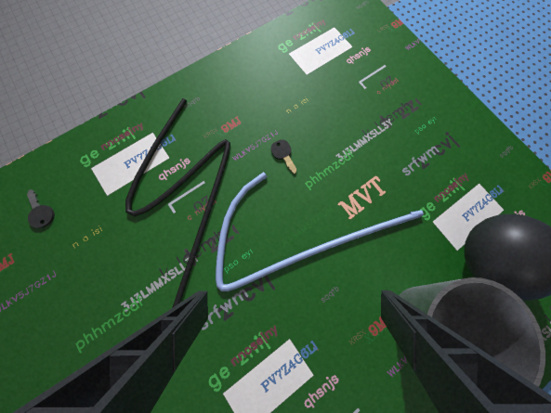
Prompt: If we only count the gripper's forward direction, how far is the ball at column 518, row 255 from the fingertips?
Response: About 6.3 cm.

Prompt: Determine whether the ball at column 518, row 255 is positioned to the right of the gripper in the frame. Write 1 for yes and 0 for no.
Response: 1

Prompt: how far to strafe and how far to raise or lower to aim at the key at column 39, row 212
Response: The move is 22.6 cm to the left and 2.9 cm up.

